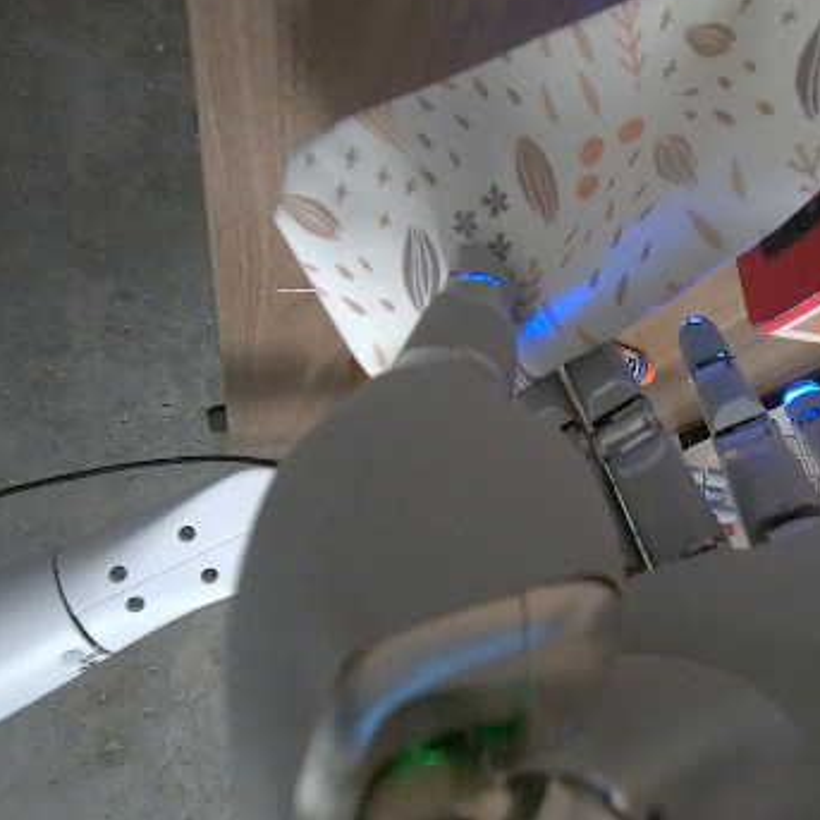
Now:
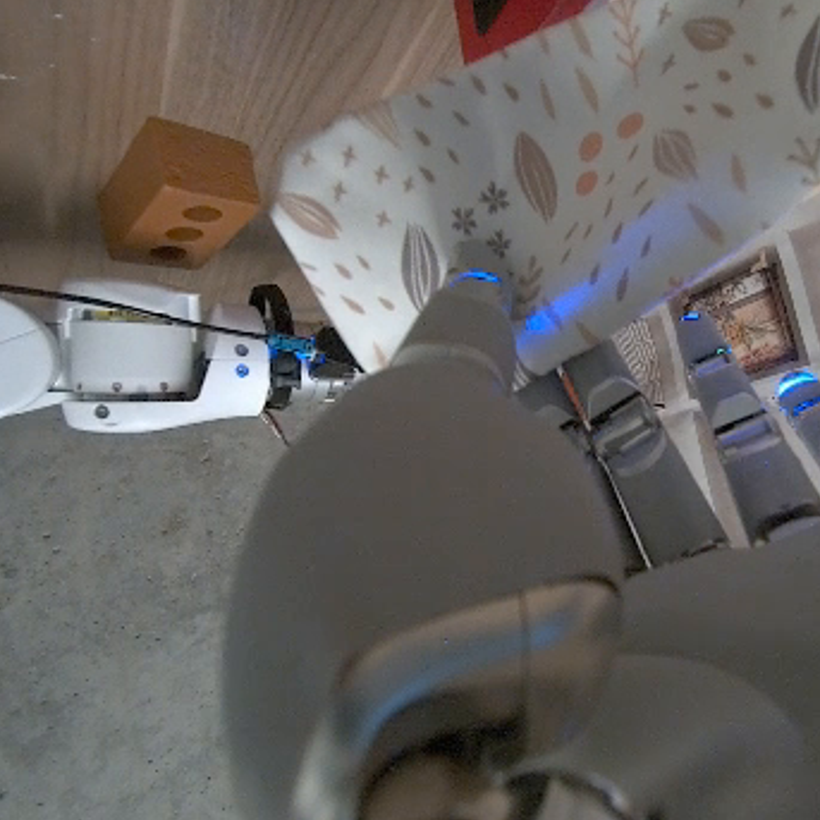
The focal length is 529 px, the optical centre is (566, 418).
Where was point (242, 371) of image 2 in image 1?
hidden
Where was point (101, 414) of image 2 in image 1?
hidden
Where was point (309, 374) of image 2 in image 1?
hidden
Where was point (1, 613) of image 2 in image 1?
[207, 697]
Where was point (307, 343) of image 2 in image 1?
hidden
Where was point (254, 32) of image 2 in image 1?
hidden
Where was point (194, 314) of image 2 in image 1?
hidden
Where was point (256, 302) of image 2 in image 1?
hidden
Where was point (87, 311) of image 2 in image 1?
hidden
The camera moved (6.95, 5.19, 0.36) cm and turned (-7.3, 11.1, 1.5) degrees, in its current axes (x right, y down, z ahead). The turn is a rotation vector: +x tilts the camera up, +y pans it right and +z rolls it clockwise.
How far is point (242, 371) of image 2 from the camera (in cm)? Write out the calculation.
Match in image 1: hidden, so can't triangulate
Depth by eye: about 35.2 cm
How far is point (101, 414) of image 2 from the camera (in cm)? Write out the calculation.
Match in image 1: hidden, so can't triangulate
Depth by eye: about 31.2 cm
